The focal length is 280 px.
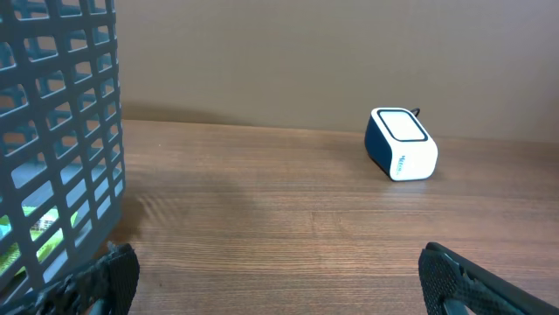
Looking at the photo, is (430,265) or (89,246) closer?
(430,265)

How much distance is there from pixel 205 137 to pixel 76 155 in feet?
1.10

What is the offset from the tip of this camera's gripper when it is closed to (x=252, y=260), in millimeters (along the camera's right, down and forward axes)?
(-29, 78, 217)

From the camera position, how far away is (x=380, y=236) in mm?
360

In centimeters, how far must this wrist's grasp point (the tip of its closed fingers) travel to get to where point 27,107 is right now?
18.1

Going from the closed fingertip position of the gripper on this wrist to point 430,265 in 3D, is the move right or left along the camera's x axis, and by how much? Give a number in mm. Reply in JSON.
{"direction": "right", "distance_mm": 48}

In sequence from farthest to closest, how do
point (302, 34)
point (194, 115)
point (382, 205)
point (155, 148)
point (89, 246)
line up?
1. point (194, 115)
2. point (302, 34)
3. point (155, 148)
4. point (382, 205)
5. point (89, 246)

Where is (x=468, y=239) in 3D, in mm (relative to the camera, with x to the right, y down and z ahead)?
(248, 106, 369)

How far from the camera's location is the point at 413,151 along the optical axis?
18.01 inches

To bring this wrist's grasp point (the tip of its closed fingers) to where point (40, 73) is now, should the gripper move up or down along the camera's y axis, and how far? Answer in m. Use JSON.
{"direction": "up", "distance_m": 0.087}

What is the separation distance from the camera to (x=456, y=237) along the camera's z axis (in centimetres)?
37.1

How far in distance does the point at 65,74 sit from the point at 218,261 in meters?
0.22

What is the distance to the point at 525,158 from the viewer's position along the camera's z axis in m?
0.60

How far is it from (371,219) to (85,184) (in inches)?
13.17

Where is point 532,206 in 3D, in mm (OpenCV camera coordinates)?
(403, 76, 449)

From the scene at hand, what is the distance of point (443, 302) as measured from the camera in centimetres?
8.3

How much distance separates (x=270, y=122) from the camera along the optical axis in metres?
0.63

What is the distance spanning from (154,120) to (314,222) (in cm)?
43.2

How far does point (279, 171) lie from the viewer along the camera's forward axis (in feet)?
1.55

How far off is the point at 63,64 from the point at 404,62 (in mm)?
568

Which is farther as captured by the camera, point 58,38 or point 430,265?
point 58,38

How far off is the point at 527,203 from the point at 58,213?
62.0 cm

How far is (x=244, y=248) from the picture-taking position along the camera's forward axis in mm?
326

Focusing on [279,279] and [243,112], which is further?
[243,112]

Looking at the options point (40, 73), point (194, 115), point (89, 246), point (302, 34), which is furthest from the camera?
point (194, 115)

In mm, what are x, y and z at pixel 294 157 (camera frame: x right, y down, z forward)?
(27, -2, 523)

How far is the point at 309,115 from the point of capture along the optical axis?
0.63 metres
